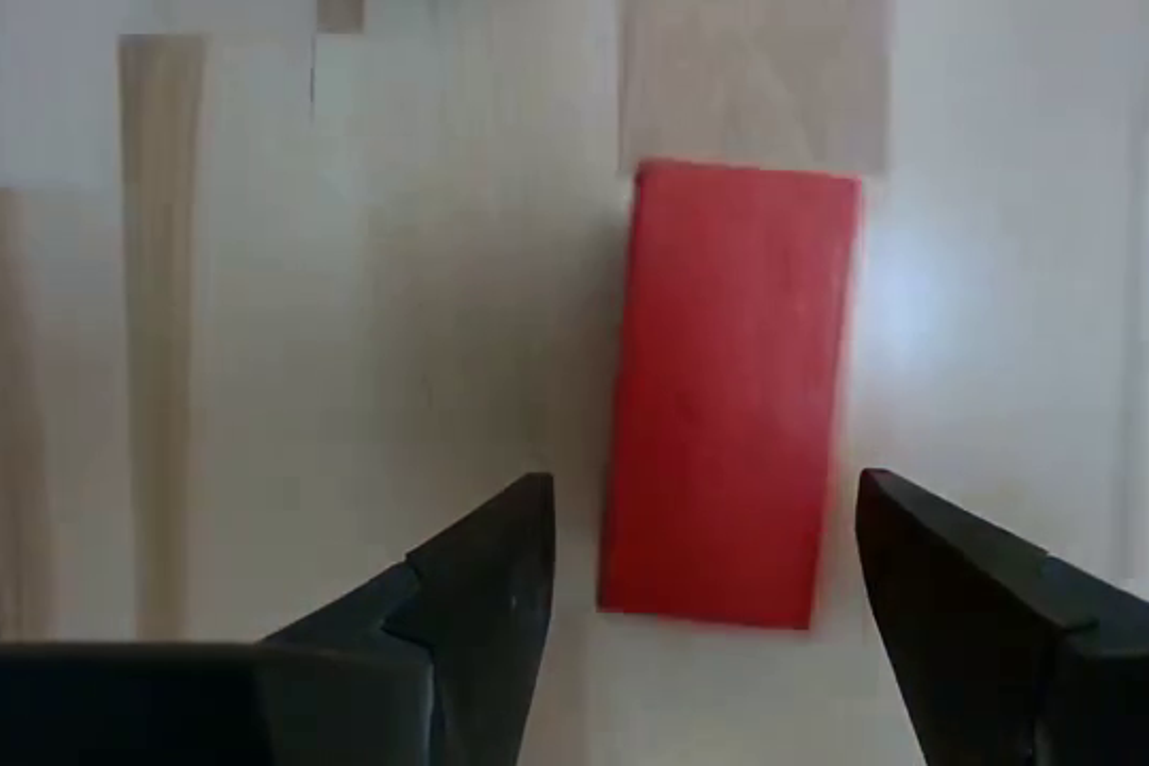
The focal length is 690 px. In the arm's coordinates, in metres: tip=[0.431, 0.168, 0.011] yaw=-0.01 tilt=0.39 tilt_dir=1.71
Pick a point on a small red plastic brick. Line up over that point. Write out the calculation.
Small red plastic brick: at (728, 394)
Spot straight below the gripper: (698, 504)
Offset right in the picture ≈ 0.003 m
Offset up in the picture ≈ 0.017 m
Picture right, in the arm's axes = (cos(yaw), sin(yaw)) = (cos(-0.01), sin(-0.01)) = (1.000, -0.010)
Picture up, in the arm's axes = (-sin(yaw), cos(yaw)) = (0.010, 1.000)
Move = offset right * picture right + offset up * picture up = 0.003 * (1.000, -0.010) + 0.017 * (0.010, 1.000) = (0.003, 0.017) m
Goal = tip + move = (0.431, 0.168) + (0.003, 0.017) = (0.434, 0.185) m
Distance to move = sqrt(0.003^2 + 0.017^2) = 0.017 m
Lined up before the move (within 0.02 m)? 0.017 < 0.02, so yes
